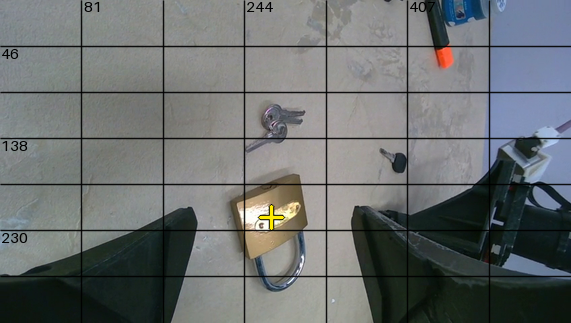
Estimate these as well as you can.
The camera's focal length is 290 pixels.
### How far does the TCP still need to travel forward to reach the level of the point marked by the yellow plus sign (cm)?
Around 4.6 centimetres

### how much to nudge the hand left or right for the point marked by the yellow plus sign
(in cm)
Left by 0.7 centimetres

